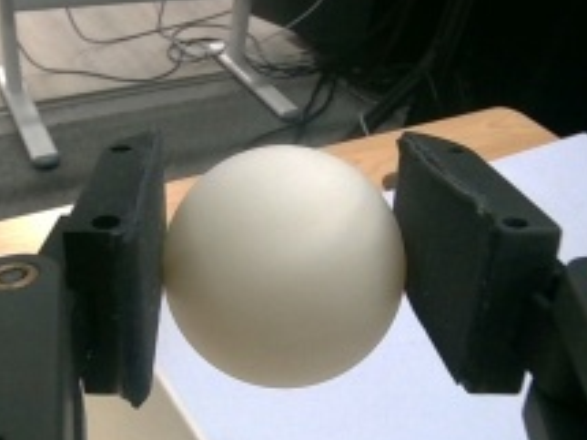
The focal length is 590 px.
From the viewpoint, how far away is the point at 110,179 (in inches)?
3.76

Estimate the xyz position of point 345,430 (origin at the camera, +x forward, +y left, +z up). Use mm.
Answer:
(340, -29, -120)

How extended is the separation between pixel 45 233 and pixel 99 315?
0.393m

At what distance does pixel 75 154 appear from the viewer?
1618 mm

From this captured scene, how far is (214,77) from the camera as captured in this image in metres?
2.122

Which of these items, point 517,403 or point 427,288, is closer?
point 427,288

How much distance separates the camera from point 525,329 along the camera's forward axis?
0.290ft

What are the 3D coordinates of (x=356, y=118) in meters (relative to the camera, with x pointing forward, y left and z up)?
(2.053, -0.208, 0.343)

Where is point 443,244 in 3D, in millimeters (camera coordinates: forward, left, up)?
(98, -24, -4)

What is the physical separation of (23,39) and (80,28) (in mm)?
235

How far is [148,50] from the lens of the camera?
2193 millimetres

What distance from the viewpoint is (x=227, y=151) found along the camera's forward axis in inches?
69.75

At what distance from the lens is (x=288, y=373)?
10.4 cm

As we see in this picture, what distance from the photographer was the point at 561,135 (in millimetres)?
1524

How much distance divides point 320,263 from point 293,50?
2.389 meters

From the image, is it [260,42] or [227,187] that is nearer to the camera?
[227,187]

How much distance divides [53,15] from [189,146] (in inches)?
40.21

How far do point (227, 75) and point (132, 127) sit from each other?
1.674ft

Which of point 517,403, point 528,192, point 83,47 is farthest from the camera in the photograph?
point 83,47

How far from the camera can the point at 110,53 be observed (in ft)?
6.977

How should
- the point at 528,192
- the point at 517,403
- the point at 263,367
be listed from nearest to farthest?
the point at 263,367, the point at 517,403, the point at 528,192

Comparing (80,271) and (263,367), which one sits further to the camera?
(263,367)
